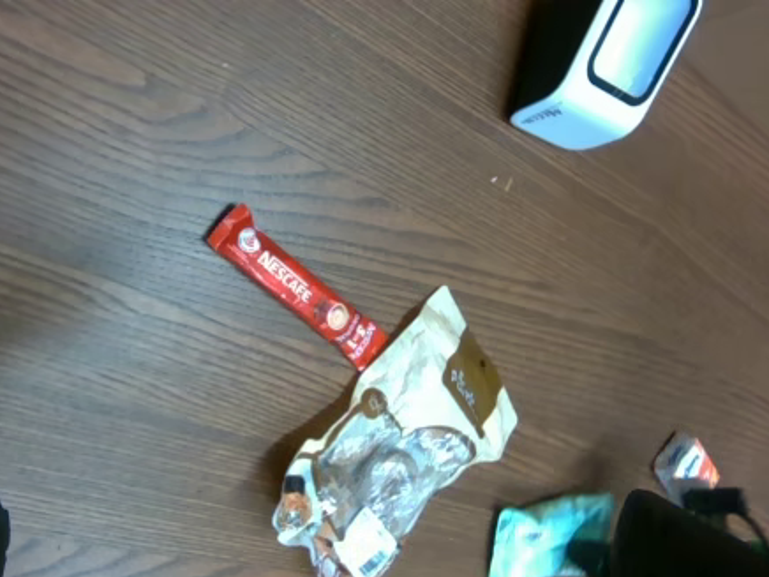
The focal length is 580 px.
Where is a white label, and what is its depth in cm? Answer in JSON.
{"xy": [367, 546], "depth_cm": 41.7}
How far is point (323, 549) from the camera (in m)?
0.406
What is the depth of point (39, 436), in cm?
33.7
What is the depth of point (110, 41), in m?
0.326
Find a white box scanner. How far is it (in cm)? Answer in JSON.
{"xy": [604, 43], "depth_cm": 39.6}
